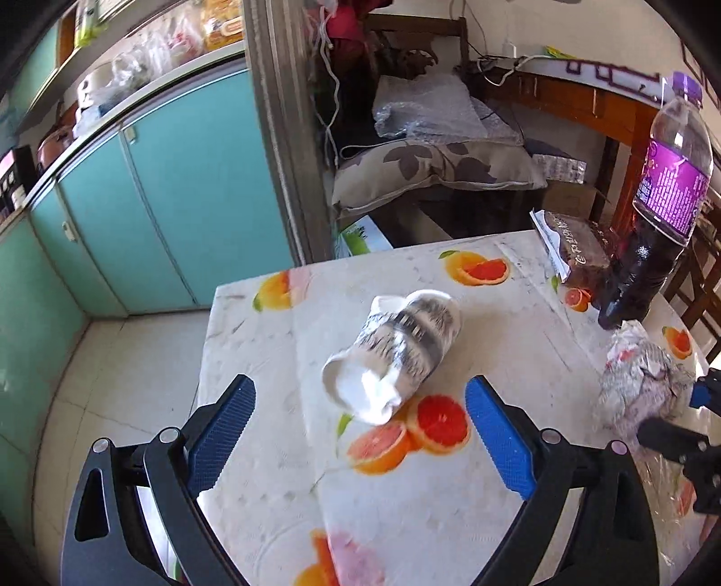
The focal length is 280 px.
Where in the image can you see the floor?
(113, 383)

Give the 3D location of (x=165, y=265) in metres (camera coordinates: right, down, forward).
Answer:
(-0.625, -0.123, 0.720)

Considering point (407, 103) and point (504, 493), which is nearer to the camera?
point (504, 493)

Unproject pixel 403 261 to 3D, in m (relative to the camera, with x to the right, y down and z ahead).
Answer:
(0.041, -0.041, 0.266)

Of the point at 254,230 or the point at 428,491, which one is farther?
the point at 254,230

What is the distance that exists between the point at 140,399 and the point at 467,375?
950 mm

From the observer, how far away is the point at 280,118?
0.29m

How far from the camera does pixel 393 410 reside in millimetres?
143

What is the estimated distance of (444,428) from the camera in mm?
152

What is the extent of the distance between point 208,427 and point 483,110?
0.78m

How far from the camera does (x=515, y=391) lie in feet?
0.53

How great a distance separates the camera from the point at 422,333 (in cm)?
15.4

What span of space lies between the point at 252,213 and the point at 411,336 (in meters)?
0.62

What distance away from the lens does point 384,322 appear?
0.510ft

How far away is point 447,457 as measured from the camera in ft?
0.45

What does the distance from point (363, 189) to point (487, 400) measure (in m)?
0.52

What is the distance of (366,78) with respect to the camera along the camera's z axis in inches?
26.97

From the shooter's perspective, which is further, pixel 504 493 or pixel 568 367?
pixel 568 367
